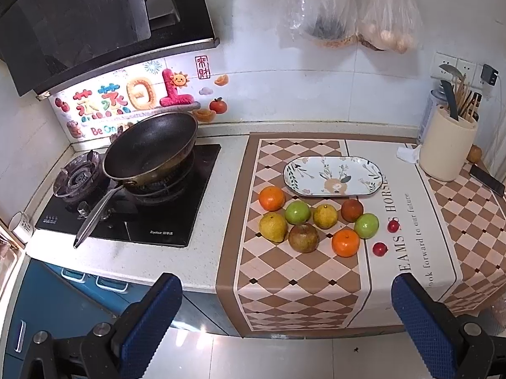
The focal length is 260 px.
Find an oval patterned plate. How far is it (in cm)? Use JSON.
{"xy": [315, 175], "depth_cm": 70.5}
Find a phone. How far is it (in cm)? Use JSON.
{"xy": [484, 177], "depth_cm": 68.9}
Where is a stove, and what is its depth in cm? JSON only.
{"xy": [159, 216], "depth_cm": 62.6}
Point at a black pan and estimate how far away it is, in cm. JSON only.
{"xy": [148, 152], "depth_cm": 71.5}
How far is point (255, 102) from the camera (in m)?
0.785
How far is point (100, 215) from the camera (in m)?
0.453
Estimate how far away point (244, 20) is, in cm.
57.6
